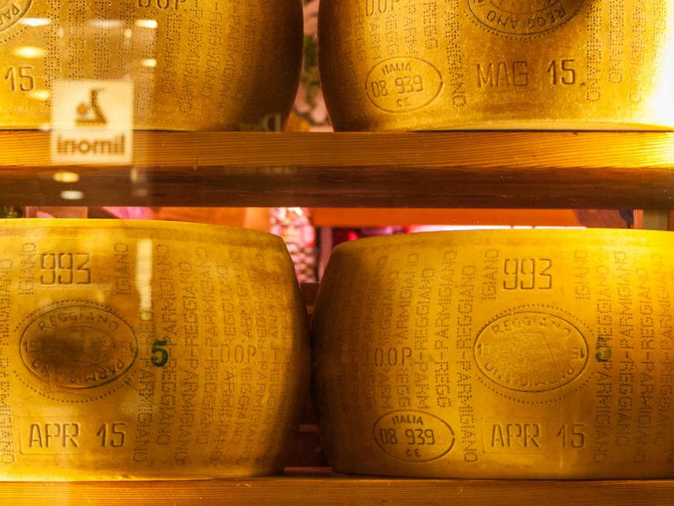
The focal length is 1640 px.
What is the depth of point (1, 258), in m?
1.320
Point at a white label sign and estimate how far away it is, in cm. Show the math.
Pixel: (92, 121)
Endpoints: (80, 162), (105, 80)
Size in pixels = √((105 - 80)² + (162 - 80)²) = 86 px
True size ≈ 7.0 cm
Distance from the camera = focal length · true size / size in pixels = 1640 · 7.0 / 86 = 133.5 cm
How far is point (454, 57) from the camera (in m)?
1.337
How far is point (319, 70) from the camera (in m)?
1.474
